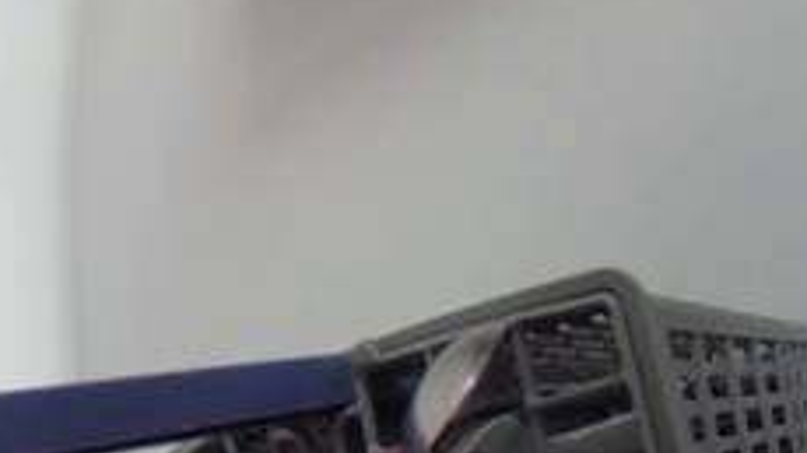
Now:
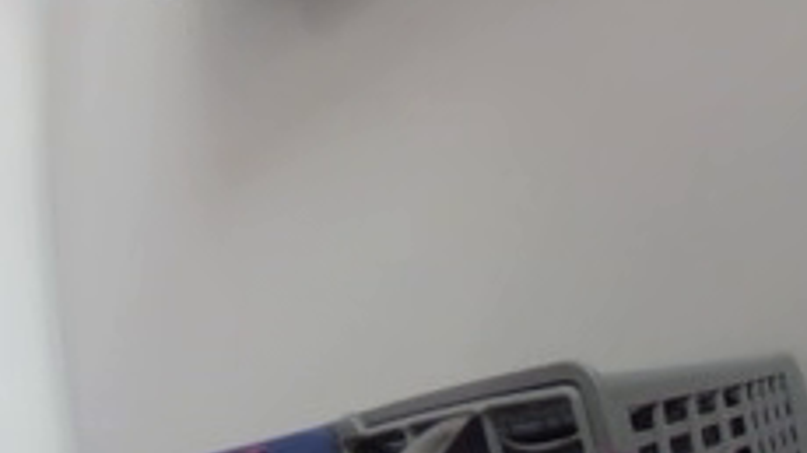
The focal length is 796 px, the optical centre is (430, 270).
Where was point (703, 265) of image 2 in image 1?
[752, 208]
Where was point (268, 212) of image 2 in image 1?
[298, 150]
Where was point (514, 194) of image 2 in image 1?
[558, 133]
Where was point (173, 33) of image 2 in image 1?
out of view
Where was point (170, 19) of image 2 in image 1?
out of view
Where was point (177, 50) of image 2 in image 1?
out of view
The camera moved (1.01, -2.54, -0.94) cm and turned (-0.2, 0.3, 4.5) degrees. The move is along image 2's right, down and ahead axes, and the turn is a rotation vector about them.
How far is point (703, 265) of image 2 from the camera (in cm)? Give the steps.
Same point in image 1: (752, 208)
Lens distortion: too large to triangulate
Estimated depth: about 23.5 cm
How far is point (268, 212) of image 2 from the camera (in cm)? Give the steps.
Same point in image 1: (298, 150)
Lens distortion: small
Corrected for the turn = (298, 150) rotated by (0.2, -0.3, -4.5) degrees = (285, 158)
Disparity in y = 158 - 212 = -54 px
Pixels from centre = 158 - 270 = -112 px
Depth = (focal length * move down - pixels from centre * move ahead) / disparity = (796 * (-2.54) - (-112) * (-0.94)) / (-54) = (-2021.84 - 105.28) / (-54) = -2127.12 / (-54) = 39.4 cm
